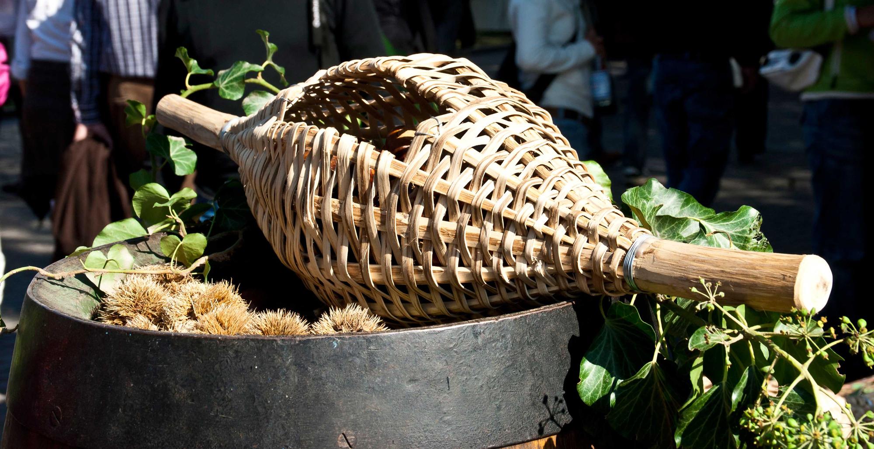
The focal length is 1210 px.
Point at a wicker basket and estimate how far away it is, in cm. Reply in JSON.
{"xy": [441, 196], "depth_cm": 103.0}
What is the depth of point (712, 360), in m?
1.04
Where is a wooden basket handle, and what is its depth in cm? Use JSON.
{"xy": [733, 274], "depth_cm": 96.1}
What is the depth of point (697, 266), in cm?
97.3
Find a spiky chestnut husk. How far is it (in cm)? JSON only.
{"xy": [348, 321], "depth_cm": 105.9}
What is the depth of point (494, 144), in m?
1.05
